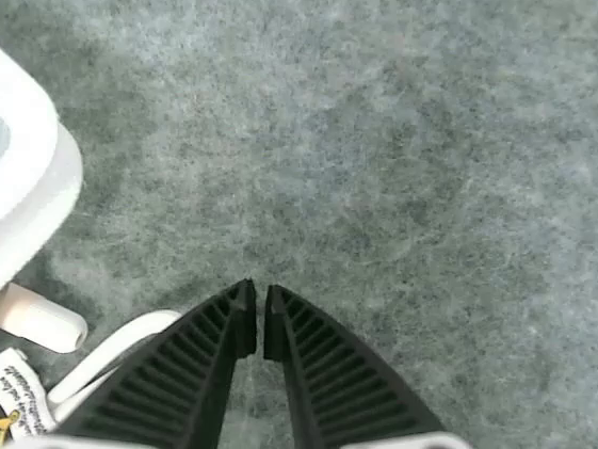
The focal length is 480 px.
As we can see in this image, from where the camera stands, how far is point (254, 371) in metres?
0.14

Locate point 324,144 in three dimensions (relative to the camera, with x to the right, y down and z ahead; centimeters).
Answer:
(0.8, -2.5, 14.9)

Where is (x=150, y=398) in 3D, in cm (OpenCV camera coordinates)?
(-2.8, 3.2, 9.0)

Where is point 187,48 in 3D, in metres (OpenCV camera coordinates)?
(-0.036, -0.057, 0.154)

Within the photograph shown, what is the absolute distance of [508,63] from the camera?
153 millimetres

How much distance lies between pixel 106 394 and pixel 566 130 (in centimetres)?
14.6

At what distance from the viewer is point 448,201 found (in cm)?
14.6

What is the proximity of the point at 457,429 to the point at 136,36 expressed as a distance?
0.15m

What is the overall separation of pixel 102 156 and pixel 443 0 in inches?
4.71

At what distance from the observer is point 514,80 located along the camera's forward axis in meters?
0.15

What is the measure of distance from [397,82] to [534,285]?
7.4 cm

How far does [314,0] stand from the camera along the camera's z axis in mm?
156

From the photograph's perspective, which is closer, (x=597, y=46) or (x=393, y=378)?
(x=393, y=378)

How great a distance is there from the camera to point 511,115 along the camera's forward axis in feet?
0.49

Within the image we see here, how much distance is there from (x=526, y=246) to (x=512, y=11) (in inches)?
3.00

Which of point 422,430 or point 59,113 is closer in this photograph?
point 422,430

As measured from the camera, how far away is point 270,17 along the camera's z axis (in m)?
0.16

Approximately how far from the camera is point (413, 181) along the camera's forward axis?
0.15 meters

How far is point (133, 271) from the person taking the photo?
14.4cm

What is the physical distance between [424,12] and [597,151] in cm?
6.9
